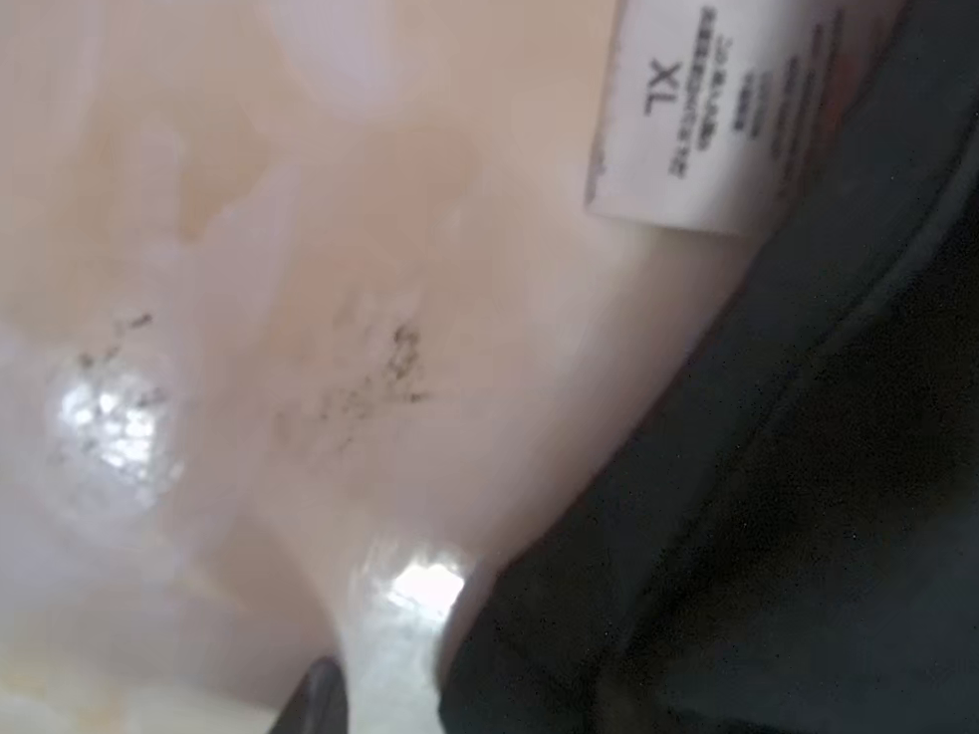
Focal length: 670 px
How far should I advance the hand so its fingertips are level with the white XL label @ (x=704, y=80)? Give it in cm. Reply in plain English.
The approach-axis offset between the TCP and the white XL label @ (x=704, y=80) is 2.1 centimeters.
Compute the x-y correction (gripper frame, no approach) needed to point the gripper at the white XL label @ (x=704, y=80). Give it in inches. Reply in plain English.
Aligning the claw with the white XL label @ (x=704, y=80) in the tool frame takes 1.1 inches to the right and 3.0 inches up.
